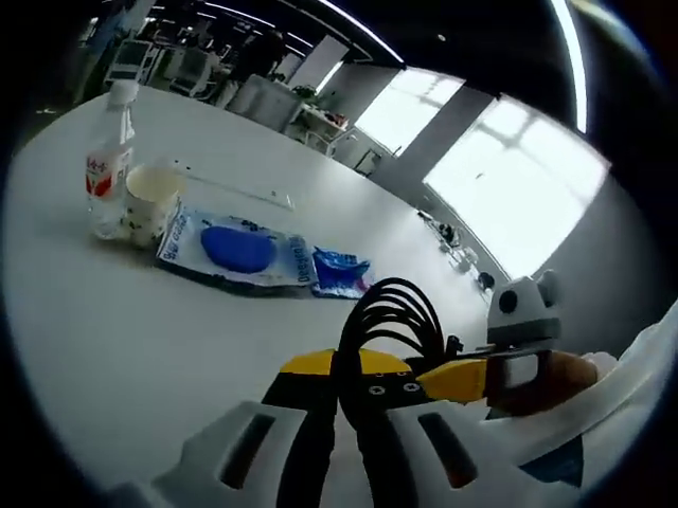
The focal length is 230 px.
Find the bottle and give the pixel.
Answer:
(109, 159)

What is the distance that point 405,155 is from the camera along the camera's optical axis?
2.900 metres

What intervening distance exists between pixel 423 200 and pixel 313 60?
4501 millimetres

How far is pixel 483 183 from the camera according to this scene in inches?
81.67

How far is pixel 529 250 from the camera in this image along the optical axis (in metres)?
1.630

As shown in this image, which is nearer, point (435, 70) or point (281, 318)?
point (281, 318)

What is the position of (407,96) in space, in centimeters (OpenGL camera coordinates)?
(106.7, 272.7, -313.8)

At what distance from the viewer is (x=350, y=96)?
4371mm

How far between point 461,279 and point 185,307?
1.071 meters

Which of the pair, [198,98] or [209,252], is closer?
[209,252]

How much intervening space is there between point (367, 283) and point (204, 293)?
29.5 centimetres

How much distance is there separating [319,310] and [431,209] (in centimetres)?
246.0

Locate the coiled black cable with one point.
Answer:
(397, 318)

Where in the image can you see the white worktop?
(127, 349)

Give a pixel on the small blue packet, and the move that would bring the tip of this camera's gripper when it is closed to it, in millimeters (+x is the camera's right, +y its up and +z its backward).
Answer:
(339,271), offset (-9, 18, -251)

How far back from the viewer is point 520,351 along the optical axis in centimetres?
11.4

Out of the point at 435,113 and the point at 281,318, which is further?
the point at 435,113

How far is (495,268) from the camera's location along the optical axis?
1.850 metres

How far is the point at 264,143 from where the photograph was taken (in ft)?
2.152

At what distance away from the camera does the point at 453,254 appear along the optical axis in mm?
1271

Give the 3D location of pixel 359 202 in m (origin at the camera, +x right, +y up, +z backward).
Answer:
(0.047, 0.176, -0.784)
